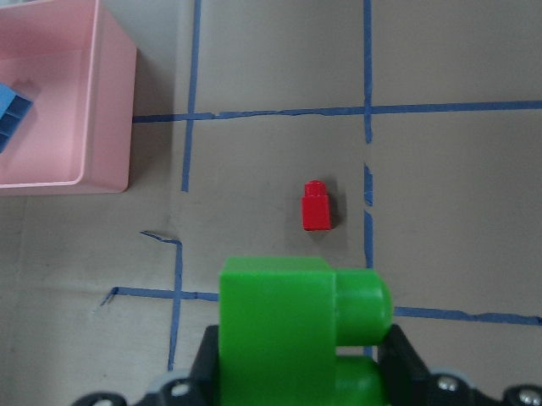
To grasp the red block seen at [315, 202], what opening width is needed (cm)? 3.1 cm
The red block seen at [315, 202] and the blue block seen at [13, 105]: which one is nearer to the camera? the red block
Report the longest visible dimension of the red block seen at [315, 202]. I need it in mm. 60 mm
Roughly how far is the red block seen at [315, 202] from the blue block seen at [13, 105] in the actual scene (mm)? 466 mm
